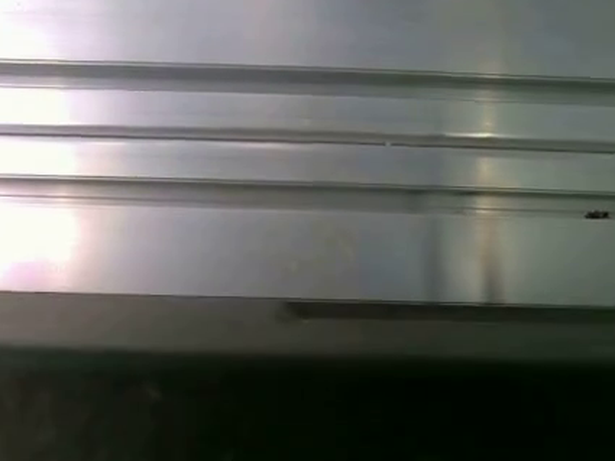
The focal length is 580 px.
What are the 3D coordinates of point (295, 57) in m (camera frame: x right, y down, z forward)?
(-0.004, -0.060, 0.205)

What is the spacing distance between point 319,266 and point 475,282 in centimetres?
5.7

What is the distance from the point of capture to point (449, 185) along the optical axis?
0.687ft

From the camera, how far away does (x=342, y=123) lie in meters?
0.207

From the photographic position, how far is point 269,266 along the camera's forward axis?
206 millimetres

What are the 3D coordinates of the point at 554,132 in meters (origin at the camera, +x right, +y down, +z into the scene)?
(0.088, -0.035, 0.211)

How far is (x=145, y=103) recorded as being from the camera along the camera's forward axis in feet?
0.666

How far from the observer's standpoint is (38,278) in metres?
0.201

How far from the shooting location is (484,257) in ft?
0.689

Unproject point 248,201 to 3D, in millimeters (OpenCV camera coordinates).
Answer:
(-21, -10, 206)

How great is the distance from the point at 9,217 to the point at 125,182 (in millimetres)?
43

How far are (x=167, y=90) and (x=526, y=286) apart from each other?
147 millimetres

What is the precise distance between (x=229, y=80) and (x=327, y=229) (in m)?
0.063

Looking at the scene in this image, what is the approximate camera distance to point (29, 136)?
0.201m

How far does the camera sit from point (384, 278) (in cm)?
20.8

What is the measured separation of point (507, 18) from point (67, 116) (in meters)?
0.159

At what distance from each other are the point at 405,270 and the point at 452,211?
27 mm

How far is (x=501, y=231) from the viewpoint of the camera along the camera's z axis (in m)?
0.211
